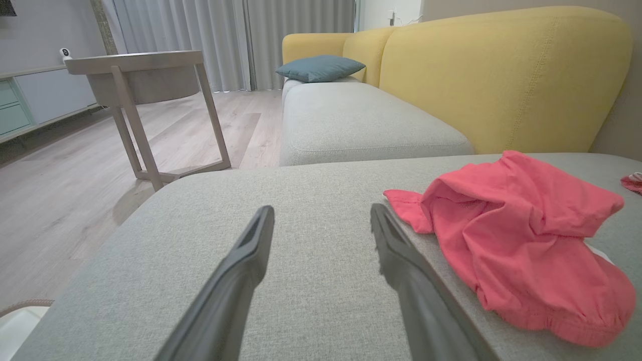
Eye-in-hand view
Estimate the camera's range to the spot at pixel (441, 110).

91.5 centimetres or so.

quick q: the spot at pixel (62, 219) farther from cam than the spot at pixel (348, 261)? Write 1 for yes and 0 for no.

1

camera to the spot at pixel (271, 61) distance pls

340.5 centimetres, roughly.

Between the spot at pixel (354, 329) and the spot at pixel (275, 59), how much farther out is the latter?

About 319.6 centimetres further away.

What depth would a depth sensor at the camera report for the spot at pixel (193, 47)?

About 321.0 centimetres from the camera.

